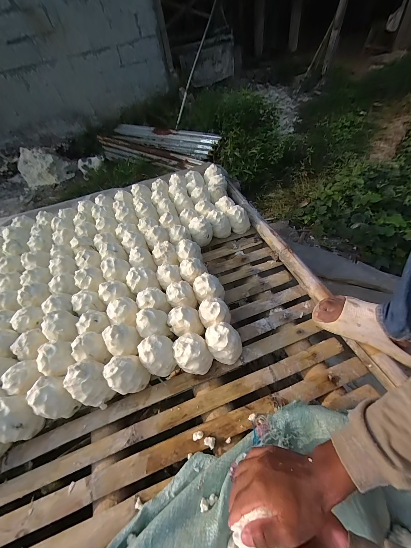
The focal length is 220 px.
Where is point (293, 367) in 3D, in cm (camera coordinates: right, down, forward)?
(22.4, 23.7, 55.9)

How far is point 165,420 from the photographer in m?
0.50

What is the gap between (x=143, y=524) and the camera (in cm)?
39.3

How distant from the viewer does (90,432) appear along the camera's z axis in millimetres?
508

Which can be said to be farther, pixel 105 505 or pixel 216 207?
pixel 216 207

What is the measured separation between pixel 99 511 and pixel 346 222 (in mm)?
1980

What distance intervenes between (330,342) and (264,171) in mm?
2068

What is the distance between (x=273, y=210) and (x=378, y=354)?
1.87 m

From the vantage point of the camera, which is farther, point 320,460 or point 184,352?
point 184,352

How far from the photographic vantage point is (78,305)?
2.049 feet

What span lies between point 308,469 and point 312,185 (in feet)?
7.89

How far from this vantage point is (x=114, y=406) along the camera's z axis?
535mm

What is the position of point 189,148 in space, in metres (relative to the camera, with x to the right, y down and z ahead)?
(-0.185, -1.480, 2.587)

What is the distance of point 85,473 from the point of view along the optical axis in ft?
1.53

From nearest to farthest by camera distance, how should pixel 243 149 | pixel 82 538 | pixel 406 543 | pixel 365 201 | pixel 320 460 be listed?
1. pixel 320 460
2. pixel 406 543
3. pixel 82 538
4. pixel 365 201
5. pixel 243 149

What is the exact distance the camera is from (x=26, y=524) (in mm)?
420

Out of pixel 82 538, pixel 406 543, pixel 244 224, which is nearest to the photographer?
pixel 406 543

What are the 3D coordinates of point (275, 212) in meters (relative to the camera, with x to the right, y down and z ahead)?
(0.663, -0.585, 2.079)

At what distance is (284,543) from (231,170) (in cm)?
244.9

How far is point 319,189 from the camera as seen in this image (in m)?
1.87

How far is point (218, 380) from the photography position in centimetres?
56.6

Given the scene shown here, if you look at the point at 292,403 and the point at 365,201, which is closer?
the point at 292,403

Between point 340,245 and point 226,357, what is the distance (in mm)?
1498
